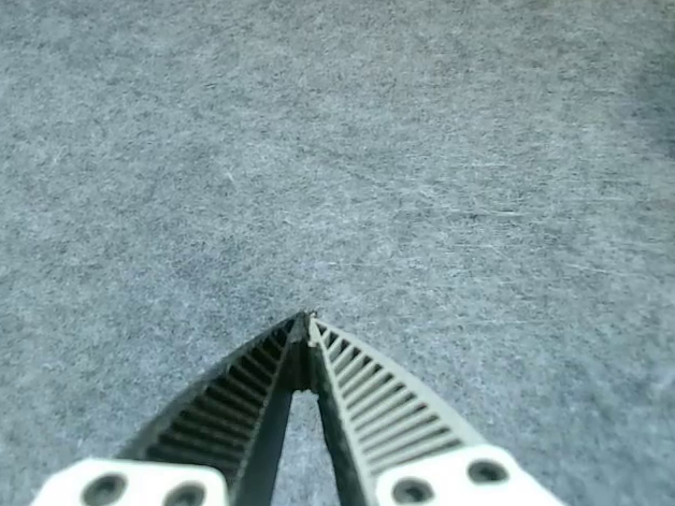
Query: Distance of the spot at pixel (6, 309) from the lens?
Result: The spot at pixel (6, 309) is at a depth of 206 mm.
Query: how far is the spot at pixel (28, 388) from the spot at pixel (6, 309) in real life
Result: The real-world distance between the spot at pixel (6, 309) and the spot at pixel (28, 388) is approximately 39 mm.
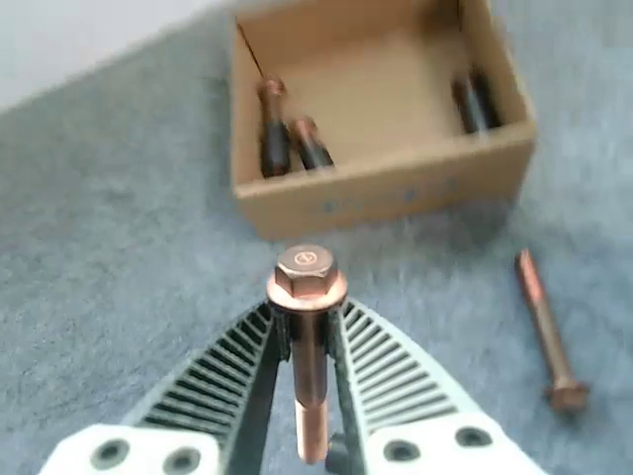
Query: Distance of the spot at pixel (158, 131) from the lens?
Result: The spot at pixel (158, 131) is at a depth of 347 mm.
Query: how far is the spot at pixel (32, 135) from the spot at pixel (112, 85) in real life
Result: The real-world distance between the spot at pixel (112, 85) and the spot at pixel (32, 135) is approximately 82 mm.
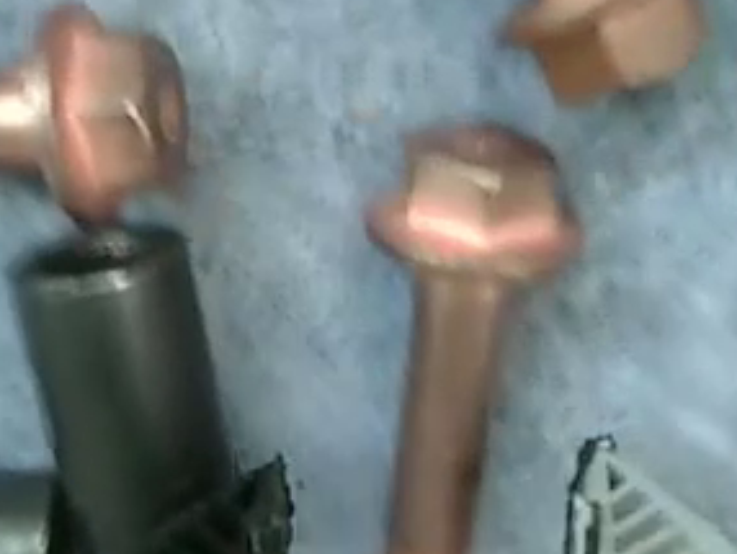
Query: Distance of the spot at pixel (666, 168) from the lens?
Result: The spot at pixel (666, 168) is at a depth of 119 mm.
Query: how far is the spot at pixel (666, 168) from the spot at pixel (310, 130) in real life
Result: The real-world distance between the spot at pixel (310, 130) and the spot at pixel (666, 168) is approximately 36 mm.
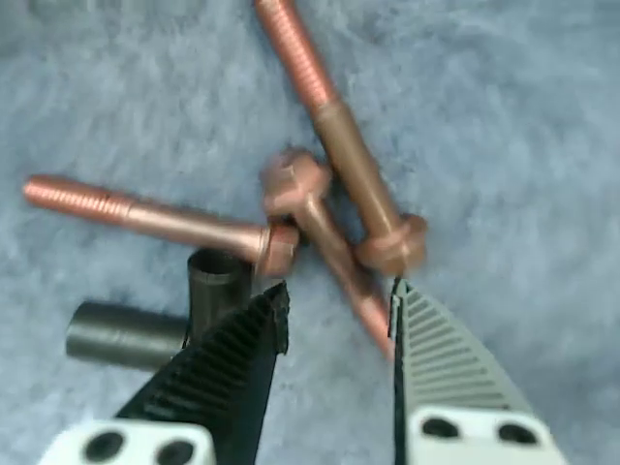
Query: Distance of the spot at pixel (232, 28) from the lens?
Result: The spot at pixel (232, 28) is at a depth of 112 mm.
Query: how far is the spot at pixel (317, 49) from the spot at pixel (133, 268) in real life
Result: The real-world distance between the spot at pixel (133, 268) and the spot at pixel (317, 49) is approximately 89 mm.
